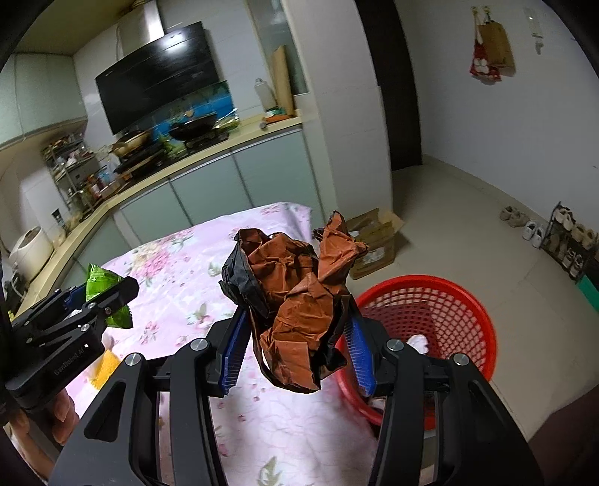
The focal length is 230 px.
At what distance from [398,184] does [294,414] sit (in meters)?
1.989

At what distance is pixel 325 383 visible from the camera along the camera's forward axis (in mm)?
205

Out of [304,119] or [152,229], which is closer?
[304,119]

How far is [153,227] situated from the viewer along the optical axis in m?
1.137

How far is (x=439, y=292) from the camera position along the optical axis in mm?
275

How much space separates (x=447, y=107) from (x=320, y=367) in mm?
2223

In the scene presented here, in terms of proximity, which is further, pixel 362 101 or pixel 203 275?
pixel 362 101

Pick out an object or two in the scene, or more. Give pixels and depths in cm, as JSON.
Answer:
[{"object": "cardboard box", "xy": [377, 239], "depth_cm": 106.1}, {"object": "crumpled bag", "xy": [295, 295], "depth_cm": 9.5}]

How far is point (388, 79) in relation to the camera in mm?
1524

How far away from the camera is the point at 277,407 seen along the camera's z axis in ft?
0.611

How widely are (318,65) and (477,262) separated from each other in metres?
1.247

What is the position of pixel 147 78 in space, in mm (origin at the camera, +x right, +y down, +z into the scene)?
(-983, -1102, 964)

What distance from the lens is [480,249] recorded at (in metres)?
1.046

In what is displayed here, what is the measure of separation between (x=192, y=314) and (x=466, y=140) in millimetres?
2174

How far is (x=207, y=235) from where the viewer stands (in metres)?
0.490

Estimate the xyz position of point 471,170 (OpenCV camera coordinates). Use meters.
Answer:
(1.526, -0.657, 1.511)

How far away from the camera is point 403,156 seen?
2003 millimetres

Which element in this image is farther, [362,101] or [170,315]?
[362,101]
